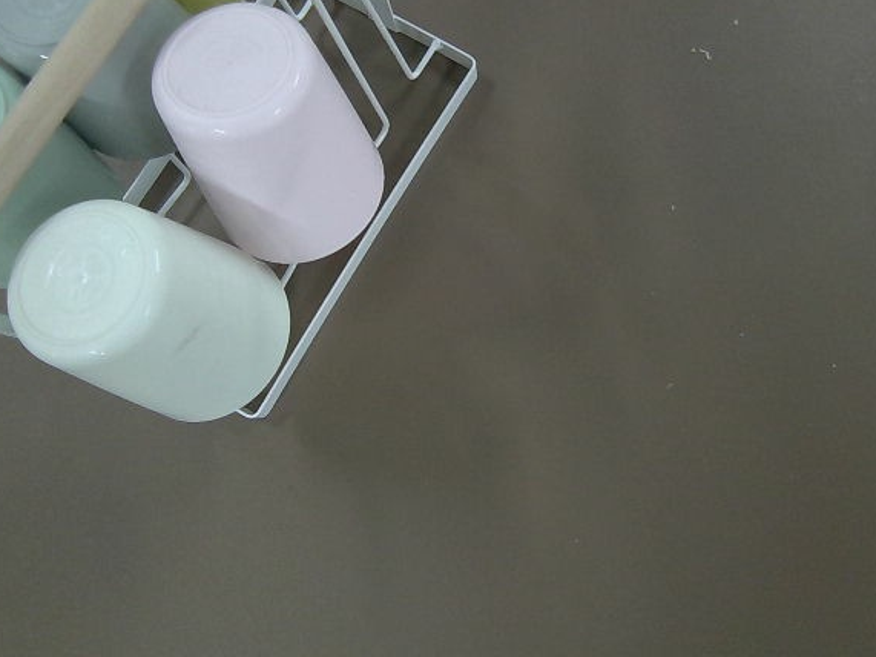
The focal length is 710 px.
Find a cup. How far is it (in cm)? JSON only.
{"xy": [134, 303], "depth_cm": 22.6}
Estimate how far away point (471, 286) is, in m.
0.385
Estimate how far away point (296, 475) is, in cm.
37.2
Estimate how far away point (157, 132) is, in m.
0.303
